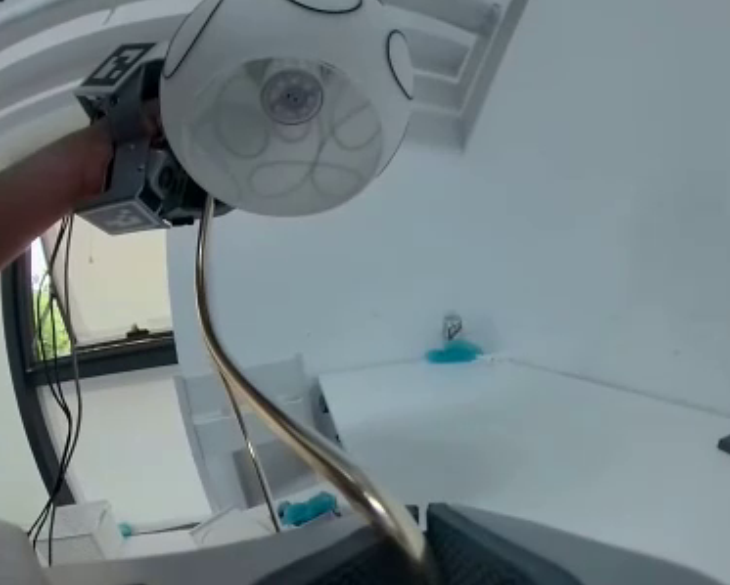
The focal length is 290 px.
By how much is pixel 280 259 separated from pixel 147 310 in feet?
2.789

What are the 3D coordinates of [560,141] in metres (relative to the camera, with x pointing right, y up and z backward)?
(0.490, 0.430, -0.673)

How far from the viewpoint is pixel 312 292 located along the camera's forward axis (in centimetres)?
97.2

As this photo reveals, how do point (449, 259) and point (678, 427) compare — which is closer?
point (678, 427)

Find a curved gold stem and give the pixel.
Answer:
(257, 394)

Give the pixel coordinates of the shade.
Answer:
[288, 90]

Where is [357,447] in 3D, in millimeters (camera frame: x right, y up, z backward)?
(-18, -229, -405)

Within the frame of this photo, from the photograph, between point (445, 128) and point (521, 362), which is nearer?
point (521, 362)

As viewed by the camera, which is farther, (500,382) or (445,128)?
(445,128)

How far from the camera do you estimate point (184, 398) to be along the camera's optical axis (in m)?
0.707

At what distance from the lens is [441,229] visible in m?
1.088

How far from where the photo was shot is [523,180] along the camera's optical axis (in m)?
0.817

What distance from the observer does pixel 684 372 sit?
34.8 centimetres

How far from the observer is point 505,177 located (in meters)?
0.896

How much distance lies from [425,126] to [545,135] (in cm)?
50.7

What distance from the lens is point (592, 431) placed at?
33.0 centimetres

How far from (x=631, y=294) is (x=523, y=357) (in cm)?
39.1

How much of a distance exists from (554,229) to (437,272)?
0.450m

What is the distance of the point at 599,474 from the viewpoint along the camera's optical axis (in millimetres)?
227
